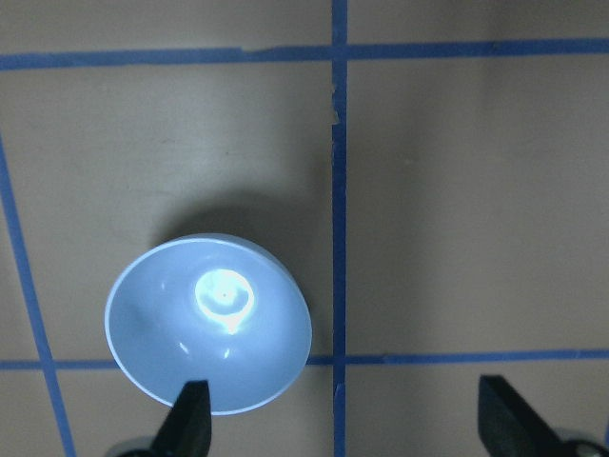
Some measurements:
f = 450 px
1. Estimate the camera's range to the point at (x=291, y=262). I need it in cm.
I'd say 33.6 centimeters.
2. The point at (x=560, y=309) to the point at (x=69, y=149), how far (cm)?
Looks like 38.8 centimeters.
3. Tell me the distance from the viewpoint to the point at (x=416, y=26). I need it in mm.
Around 277 millimeters.
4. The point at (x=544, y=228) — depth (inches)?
It's roughly 12.9 inches from the lens.
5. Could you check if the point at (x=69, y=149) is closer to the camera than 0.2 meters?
nope
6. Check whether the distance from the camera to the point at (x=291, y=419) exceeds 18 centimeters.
yep
